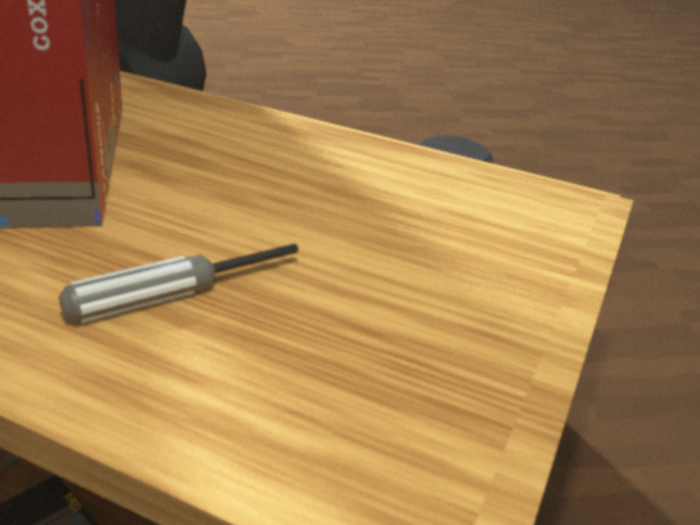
Judging by eye, the screwdriver seen at <151, 283> is 11.3 in from the camera.
From the spot at pixel <113, 507> to the screwdriver seen at <151, 283> it is 6.8 in.
Weighing the spot at pixel <184, 465> against the spot at pixel <113, 507> for camera distance, the nearer is the spot at pixel <184, 465>.
Measured from the camera, the spot at pixel <601, 157> sits behind the spot at pixel <330, 496> by 29.6 in.
The distance from the camera to the spot at pixel <582, 1> is 78.2 in.
distance from the spot at pixel <354, 507> to the spot at pixel <601, 157> is roughly 33.6 in
The distance from the camera to the spot at pixel <503, 455> comes out to 9.3 in.
Measured from the camera, the spot at pixel <354, 507> is 8.4 in away.
